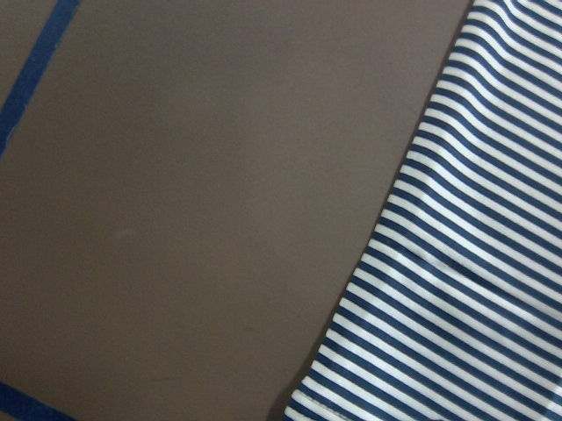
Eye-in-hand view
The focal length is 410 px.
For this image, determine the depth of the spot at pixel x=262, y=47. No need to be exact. 17 cm.
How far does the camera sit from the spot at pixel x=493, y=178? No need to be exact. 16 cm.
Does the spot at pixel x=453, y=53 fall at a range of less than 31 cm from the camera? Yes.
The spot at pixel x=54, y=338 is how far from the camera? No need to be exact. 16 cm.
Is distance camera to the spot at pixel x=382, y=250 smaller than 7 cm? No.
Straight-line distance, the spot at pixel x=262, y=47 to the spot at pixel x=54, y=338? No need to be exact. 15 cm.
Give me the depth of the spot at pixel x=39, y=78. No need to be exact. 18 cm.
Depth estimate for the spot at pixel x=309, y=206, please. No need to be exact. 16 cm.
